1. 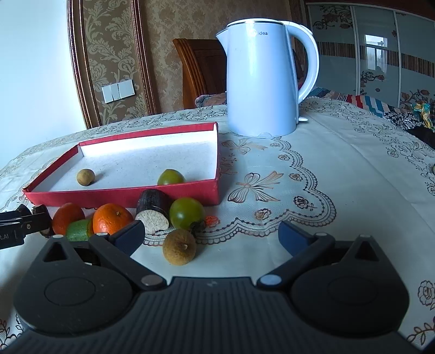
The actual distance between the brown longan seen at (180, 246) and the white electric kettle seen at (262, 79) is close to 31.9 cm.
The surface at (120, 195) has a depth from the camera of 21.6 cm.
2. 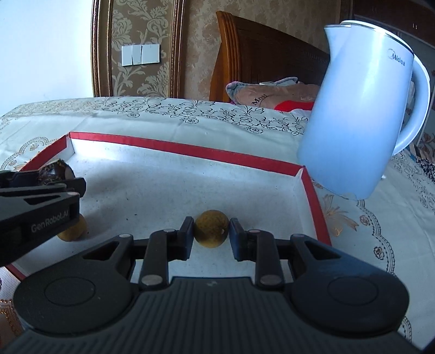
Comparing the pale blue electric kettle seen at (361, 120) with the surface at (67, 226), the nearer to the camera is the surface at (67, 226).
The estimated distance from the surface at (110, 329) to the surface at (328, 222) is 22.4 cm.
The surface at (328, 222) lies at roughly 19.4 cm from the camera.
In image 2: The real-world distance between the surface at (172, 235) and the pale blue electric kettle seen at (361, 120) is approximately 24.7 cm.
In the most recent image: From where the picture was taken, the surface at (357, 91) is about 18.6 cm away.
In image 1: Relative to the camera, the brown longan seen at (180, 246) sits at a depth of 15.1 cm.
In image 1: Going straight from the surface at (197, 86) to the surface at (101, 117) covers 60.4 cm.
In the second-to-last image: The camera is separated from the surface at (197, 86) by 117.8 cm.
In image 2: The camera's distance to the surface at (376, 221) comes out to 19.6 cm.
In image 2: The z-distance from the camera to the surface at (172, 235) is 9.7 cm.
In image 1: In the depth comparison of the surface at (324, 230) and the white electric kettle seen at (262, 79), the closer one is the surface at (324, 230).
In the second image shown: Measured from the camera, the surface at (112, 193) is 20.0 cm away.
